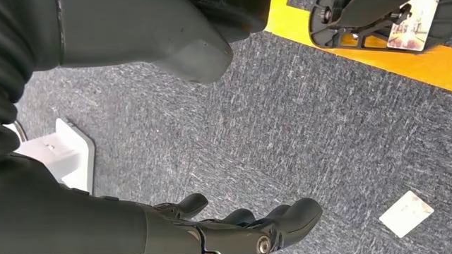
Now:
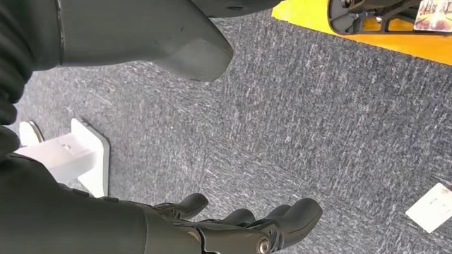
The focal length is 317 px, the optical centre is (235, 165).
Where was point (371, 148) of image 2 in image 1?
[348, 156]
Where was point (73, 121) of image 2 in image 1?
[58, 120]
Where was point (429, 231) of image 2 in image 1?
[401, 236]
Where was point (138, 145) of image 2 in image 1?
[124, 147]
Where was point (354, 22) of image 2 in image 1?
[334, 36]
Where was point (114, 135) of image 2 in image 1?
[100, 136]
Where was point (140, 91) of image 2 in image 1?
[127, 93]
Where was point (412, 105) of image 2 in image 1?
[385, 117]
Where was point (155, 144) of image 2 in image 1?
[140, 147]
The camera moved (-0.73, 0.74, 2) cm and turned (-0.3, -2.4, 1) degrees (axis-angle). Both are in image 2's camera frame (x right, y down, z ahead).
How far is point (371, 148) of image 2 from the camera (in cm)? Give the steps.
Same point in image 1: (348, 156)
Lens distortion: small
Without the rotation = (348, 156) rotated by (0.3, 2.4, -1) degrees = (363, 152)
Disparity in x = 363 − 371 = -8 px, too small to triangulate
Depth ≈ 57.6 cm
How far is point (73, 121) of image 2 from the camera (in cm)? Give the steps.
Same point in image 1: (58, 120)
Lens distortion: small
Without the rotation = (58, 120) rotated by (0.3, 2.4, -1) degrees = (74, 122)
Disparity in x = 74 − 73 = 1 px, too small to triangulate
Depth ≈ 131.3 cm
